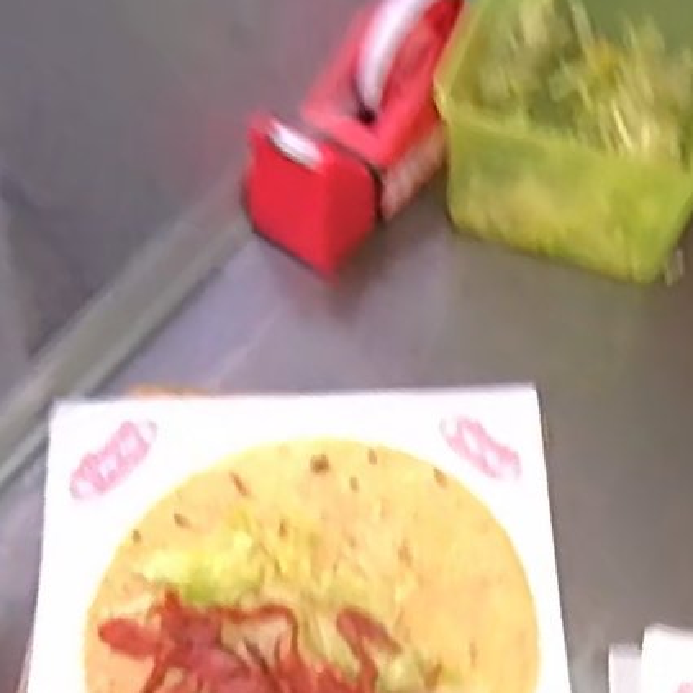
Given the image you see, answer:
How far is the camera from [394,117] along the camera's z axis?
600mm

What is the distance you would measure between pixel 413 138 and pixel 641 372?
18.3 centimetres

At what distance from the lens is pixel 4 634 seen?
51.5 centimetres

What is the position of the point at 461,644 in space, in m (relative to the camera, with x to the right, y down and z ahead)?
(0.054, 0.142, 0.490)

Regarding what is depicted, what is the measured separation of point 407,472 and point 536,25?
1.050 ft

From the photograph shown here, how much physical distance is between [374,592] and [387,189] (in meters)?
0.242

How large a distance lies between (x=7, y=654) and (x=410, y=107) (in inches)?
13.94

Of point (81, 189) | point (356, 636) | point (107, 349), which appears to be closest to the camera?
point (356, 636)

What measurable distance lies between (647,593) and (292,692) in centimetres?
18.2

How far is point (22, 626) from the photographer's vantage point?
1.672ft

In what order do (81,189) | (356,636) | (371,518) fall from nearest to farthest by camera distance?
(356,636) < (371,518) < (81,189)

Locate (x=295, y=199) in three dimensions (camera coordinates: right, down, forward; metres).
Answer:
(-0.026, -0.078, 0.577)

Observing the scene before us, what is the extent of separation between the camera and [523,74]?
0.684 metres

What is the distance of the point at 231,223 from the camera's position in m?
0.621

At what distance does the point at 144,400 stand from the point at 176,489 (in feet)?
0.179

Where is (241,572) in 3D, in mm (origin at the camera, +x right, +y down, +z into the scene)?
(-50, 109, 507)

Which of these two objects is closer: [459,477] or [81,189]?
[459,477]

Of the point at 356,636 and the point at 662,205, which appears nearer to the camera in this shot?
the point at 356,636

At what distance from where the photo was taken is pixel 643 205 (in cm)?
60.7

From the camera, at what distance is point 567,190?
2.015 ft

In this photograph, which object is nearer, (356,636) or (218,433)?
(356,636)

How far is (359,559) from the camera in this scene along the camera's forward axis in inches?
20.37

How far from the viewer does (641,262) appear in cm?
60.1
